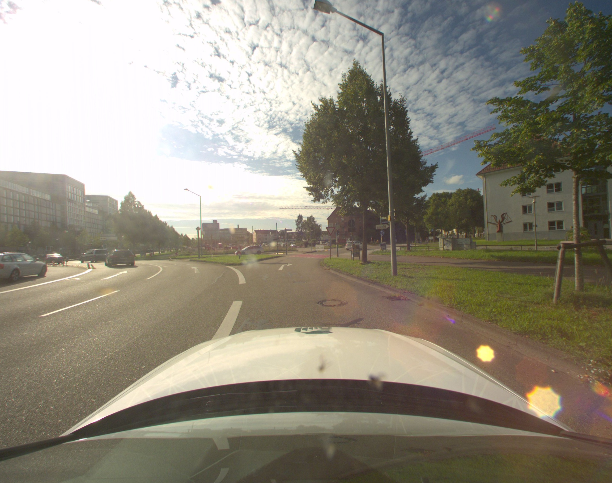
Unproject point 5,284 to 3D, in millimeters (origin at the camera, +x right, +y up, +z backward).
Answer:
(-14391, -2063, -10810)

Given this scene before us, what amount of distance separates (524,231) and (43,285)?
51799mm

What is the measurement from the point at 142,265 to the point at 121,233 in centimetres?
3727

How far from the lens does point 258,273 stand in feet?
39.6

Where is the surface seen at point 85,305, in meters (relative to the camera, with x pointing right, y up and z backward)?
(-6.11, -1.75, -6.21)

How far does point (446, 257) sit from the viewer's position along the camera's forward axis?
1578cm

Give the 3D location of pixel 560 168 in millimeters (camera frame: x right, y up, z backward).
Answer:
(4952, 1407, -4530)

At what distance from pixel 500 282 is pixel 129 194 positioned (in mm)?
66985

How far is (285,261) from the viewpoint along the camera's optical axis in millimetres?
20474

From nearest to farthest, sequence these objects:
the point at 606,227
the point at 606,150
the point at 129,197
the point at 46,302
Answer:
the point at 606,150
the point at 46,302
the point at 606,227
the point at 129,197

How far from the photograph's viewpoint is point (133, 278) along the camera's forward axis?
11.6m

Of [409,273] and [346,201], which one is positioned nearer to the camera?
[409,273]

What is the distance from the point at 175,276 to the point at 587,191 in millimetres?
49554

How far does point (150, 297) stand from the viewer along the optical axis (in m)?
6.89

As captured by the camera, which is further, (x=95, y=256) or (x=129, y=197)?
(x=129, y=197)

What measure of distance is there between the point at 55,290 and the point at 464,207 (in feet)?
272

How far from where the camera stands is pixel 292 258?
953 inches

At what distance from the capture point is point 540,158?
4.42 meters

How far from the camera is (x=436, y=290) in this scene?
5.84 m

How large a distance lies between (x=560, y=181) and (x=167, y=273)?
49112 mm

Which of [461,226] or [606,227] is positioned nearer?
[606,227]

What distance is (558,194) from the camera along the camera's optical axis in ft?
108

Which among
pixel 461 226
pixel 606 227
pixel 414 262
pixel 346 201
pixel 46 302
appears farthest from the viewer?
pixel 461 226
